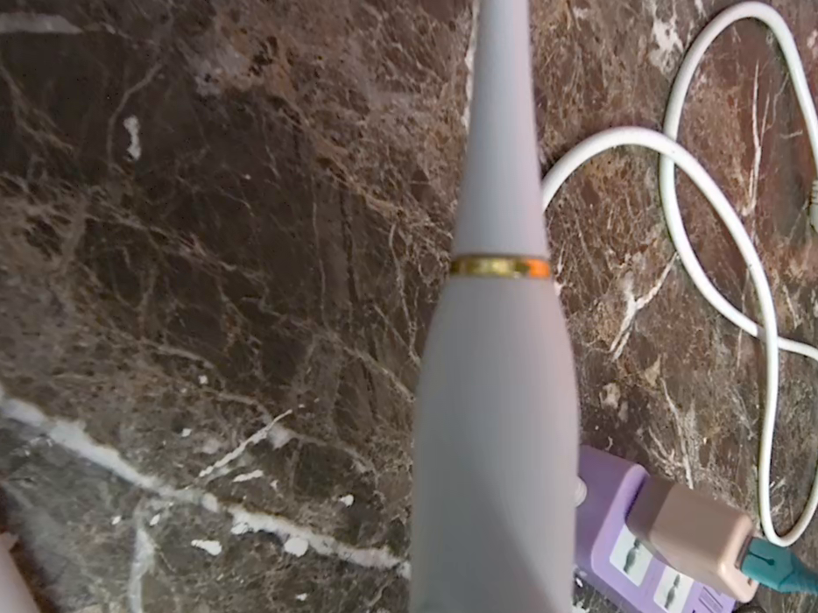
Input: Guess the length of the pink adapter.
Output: 4.7 cm end to end.
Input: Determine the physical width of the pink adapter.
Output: Around 3.1 cm, I'd say.
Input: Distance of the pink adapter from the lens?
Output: 23.5 cm.
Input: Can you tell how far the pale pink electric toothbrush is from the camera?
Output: Maybe 7.3 cm.
